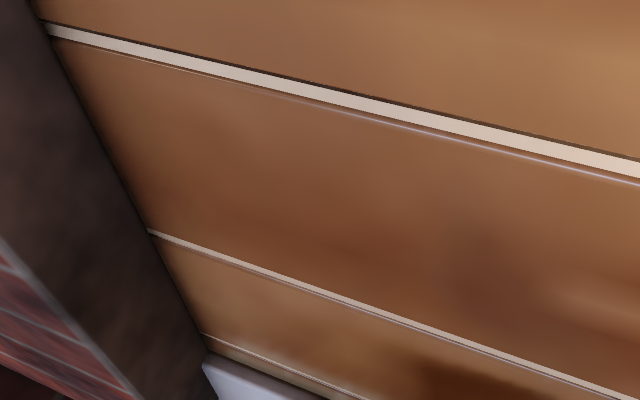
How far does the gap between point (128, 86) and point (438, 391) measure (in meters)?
0.21

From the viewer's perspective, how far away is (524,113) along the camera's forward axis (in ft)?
0.44

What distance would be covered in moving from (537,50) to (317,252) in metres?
0.13

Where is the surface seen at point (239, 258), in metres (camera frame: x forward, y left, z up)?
(0.263, 0.039, -0.028)

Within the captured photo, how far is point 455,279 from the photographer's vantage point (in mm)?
202

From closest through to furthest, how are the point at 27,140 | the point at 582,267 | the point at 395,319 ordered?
the point at 582,267 < the point at 27,140 < the point at 395,319

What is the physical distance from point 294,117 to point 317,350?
180 millimetres

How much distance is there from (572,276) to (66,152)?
188 mm

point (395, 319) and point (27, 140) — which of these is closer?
point (27, 140)

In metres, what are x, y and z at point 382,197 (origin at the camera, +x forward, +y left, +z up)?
(0.183, -0.021, 0.001)

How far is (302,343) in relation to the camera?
0.31m

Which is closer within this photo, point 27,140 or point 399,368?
point 27,140

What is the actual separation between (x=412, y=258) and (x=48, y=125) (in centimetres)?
14.2

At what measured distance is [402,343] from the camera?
0.855ft

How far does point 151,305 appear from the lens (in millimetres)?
301

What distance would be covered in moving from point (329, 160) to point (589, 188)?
0.254 feet

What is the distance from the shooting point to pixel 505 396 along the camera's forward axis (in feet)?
0.85

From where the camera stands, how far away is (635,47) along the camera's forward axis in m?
0.11

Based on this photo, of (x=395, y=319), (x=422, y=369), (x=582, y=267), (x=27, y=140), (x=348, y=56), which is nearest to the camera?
(x=348, y=56)

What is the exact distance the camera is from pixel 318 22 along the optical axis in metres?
0.14

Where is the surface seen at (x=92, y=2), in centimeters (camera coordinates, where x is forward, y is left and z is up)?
(16.9, 7.0, 6.1)

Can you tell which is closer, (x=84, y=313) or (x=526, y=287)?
(x=526, y=287)

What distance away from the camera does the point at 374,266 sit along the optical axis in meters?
0.22
